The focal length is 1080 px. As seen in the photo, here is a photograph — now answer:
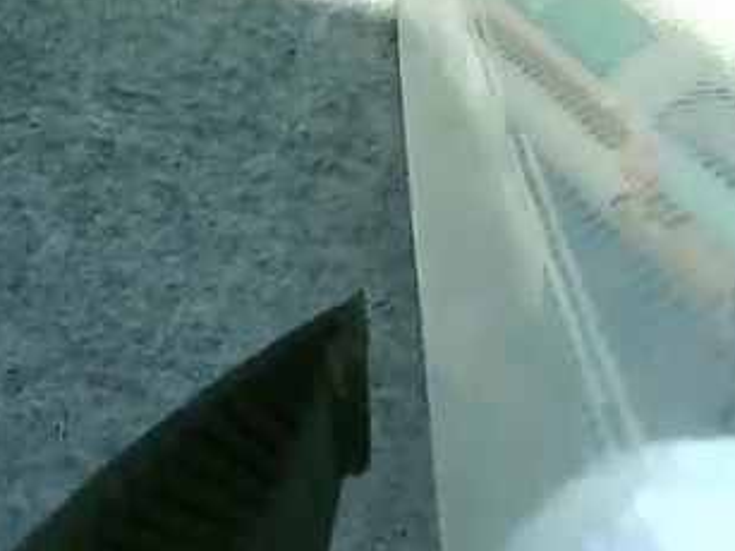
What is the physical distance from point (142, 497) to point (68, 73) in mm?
190

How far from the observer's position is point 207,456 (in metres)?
0.107

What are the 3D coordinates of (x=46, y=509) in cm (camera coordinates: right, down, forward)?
(-7.8, 5.6, 27.5)

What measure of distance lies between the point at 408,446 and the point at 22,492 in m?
0.094

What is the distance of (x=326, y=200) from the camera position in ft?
0.881

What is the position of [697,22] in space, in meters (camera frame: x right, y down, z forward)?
(0.082, -0.063, 0.260)

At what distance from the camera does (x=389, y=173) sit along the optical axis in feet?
0.878

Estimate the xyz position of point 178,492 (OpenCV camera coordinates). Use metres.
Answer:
(-0.017, 0.019, 0.102)

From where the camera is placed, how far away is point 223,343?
271 mm

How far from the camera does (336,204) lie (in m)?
0.269

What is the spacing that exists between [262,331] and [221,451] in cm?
16.3

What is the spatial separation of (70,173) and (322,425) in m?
0.172

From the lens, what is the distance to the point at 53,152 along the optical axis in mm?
270

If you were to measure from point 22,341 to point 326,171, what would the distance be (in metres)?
0.085

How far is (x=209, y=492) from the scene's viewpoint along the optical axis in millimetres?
103

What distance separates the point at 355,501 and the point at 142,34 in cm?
12.7

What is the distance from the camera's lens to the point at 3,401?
0.274 metres

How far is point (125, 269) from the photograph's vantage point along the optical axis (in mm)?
271
